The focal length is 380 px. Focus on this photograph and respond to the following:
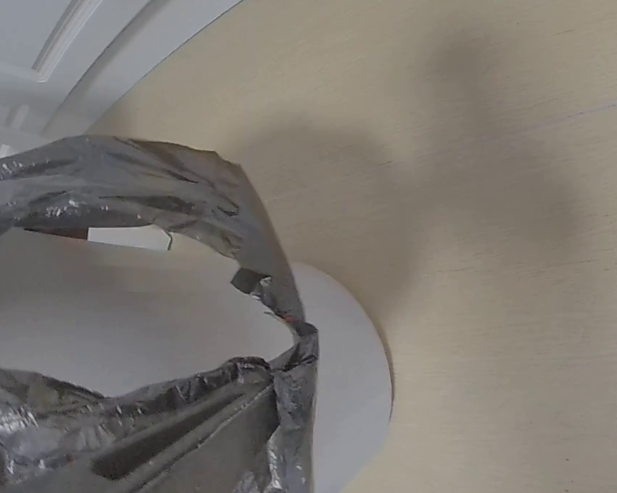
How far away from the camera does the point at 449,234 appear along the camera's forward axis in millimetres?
240

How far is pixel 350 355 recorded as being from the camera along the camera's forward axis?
0.843 feet

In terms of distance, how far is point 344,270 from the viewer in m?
0.299

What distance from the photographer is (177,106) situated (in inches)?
19.43

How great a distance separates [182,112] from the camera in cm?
48.3

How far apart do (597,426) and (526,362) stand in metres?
0.061

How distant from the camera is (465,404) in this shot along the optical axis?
23.1 cm

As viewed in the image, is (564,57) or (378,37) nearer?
(564,57)

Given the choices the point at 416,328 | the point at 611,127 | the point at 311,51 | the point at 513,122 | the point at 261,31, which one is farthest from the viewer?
the point at 261,31

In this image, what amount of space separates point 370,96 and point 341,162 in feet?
0.193

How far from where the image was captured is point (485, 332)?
222mm

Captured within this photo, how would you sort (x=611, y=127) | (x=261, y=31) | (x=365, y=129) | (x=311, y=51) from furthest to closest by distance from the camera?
(x=261, y=31), (x=311, y=51), (x=365, y=129), (x=611, y=127)

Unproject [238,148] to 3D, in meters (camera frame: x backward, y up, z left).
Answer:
(-0.395, 0.099, 0.075)

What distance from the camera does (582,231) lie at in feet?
0.591

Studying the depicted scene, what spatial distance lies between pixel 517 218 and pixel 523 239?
0.55 inches

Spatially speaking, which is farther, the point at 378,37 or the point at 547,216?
the point at 378,37

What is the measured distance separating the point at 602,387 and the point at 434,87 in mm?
235

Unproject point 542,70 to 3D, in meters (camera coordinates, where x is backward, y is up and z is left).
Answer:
(-0.194, 0.115, -0.146)

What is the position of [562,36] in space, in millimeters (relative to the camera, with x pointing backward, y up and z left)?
(-183, 140, -158)

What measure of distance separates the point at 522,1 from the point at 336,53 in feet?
0.549

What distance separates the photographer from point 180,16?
0.439 metres

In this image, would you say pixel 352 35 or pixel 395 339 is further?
pixel 352 35

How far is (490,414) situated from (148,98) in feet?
1.967
